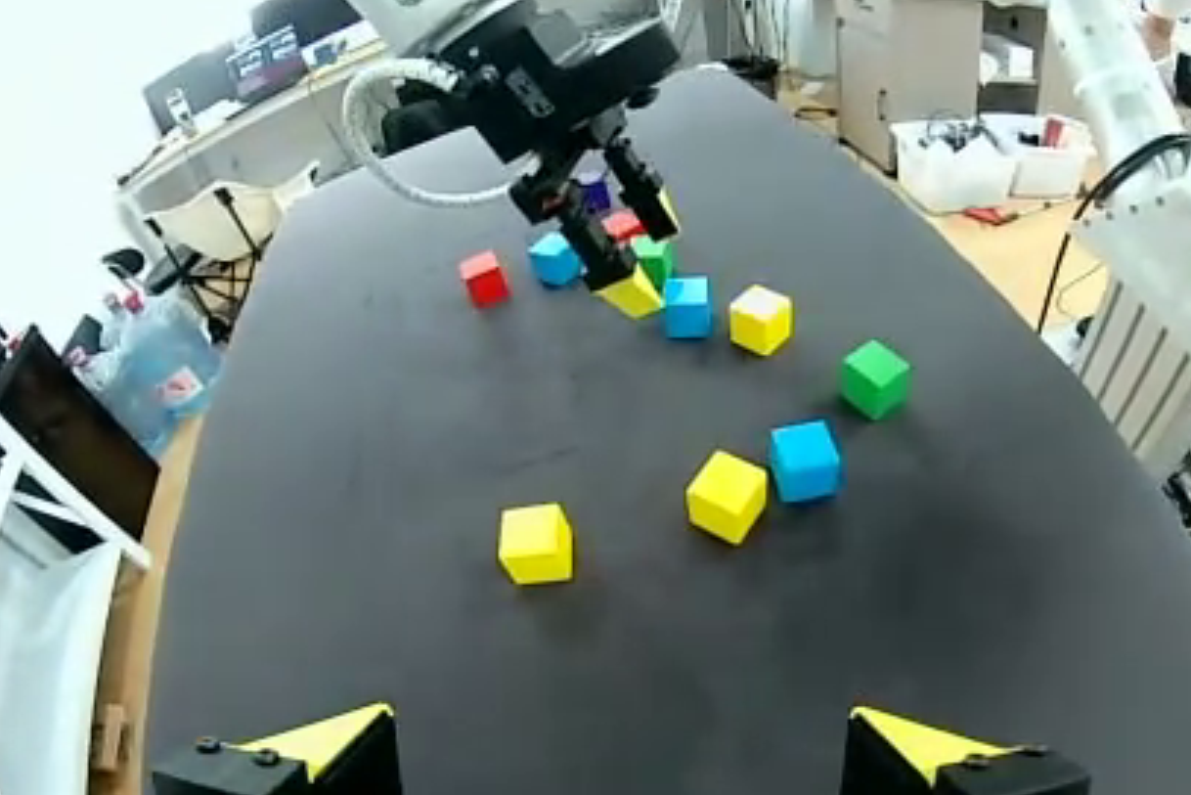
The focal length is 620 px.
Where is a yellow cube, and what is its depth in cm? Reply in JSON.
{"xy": [728, 485], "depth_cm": 30.6}
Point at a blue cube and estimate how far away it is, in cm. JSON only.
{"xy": [808, 464], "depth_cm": 30.5}
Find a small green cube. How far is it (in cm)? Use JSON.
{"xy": [872, 368], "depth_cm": 33.4}
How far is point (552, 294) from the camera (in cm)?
47.8
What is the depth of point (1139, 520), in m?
0.270
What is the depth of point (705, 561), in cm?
31.8
